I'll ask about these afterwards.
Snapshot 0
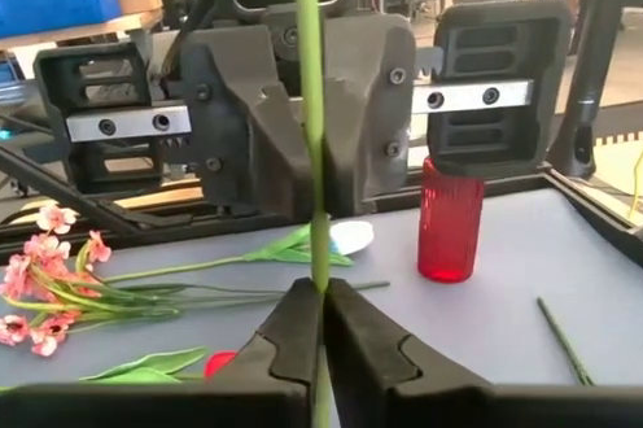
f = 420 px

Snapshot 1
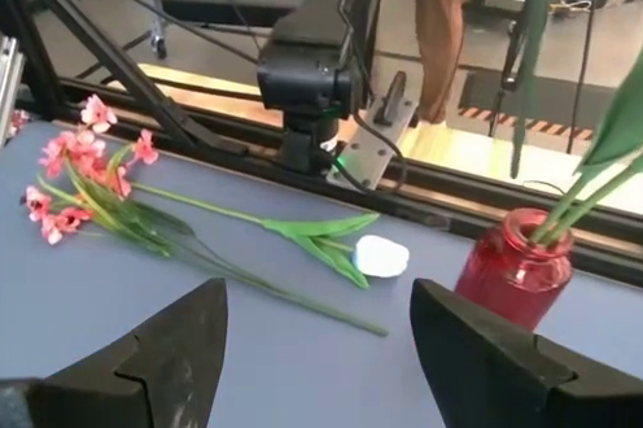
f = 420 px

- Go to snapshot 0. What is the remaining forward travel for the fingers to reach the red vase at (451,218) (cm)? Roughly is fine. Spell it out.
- twenty-four centimetres
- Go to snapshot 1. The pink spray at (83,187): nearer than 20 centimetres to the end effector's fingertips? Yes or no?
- no
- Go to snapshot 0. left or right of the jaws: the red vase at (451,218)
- right
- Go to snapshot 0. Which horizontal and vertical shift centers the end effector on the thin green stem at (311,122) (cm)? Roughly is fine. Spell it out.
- left: zero centimetres; up: five centimetres
